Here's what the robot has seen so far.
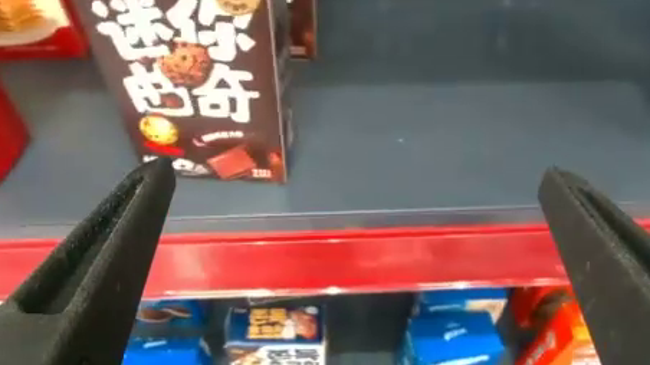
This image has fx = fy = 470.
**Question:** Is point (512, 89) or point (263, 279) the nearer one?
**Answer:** point (263, 279)

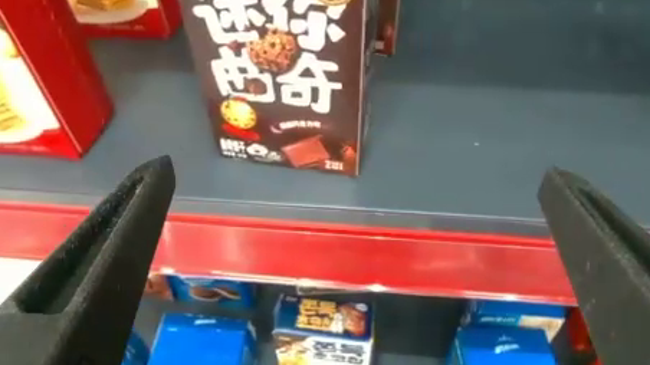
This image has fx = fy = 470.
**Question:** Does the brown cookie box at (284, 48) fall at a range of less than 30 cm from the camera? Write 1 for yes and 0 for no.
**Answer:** 1

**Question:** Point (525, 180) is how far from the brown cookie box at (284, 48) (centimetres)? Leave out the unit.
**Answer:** 15.9

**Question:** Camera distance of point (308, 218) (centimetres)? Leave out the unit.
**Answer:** 26.0

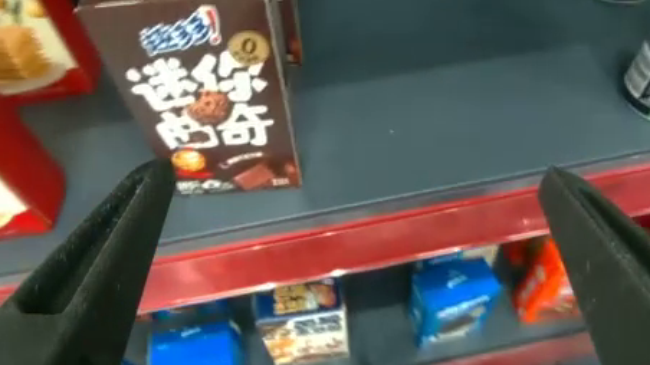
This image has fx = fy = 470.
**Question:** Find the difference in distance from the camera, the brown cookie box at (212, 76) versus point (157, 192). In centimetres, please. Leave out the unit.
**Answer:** 12.9

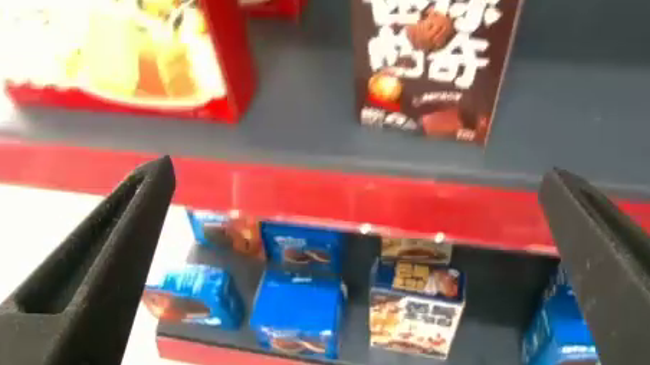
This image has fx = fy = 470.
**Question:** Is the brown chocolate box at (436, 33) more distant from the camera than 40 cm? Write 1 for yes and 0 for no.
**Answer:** 0

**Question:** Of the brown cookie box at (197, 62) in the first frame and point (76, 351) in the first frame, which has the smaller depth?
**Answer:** point (76, 351) in the first frame

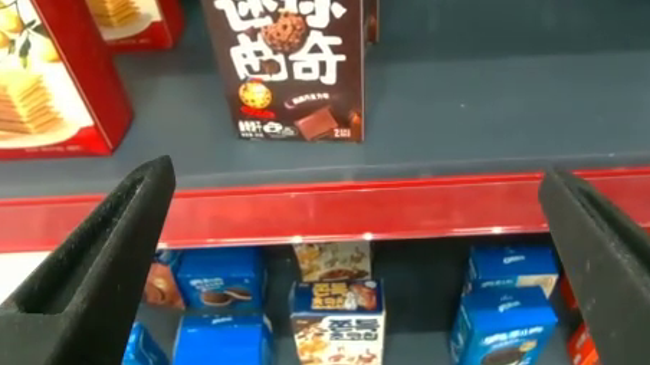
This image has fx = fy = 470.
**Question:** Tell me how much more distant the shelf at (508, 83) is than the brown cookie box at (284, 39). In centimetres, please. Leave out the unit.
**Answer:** 9.0

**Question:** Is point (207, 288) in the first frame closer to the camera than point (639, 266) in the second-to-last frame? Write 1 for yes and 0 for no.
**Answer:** 0

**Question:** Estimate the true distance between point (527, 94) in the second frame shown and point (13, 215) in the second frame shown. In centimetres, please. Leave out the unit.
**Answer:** 33.5

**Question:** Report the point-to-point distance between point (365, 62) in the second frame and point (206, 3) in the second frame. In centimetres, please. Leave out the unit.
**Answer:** 7.8

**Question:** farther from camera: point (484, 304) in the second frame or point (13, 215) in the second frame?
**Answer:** point (484, 304) in the second frame

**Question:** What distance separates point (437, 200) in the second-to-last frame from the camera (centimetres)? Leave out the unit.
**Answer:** 29.6

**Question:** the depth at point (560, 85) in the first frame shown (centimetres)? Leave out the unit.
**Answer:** 34.8

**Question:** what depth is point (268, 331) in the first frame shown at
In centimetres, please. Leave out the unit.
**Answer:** 46.1

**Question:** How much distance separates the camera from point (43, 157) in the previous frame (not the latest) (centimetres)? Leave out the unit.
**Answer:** 34.1

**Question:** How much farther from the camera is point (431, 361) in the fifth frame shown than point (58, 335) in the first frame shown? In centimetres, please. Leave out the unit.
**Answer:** 51.4

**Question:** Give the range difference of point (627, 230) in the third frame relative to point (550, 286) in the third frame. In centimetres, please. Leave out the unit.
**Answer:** -46.5

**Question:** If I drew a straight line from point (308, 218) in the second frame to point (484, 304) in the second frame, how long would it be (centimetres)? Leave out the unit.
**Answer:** 32.7

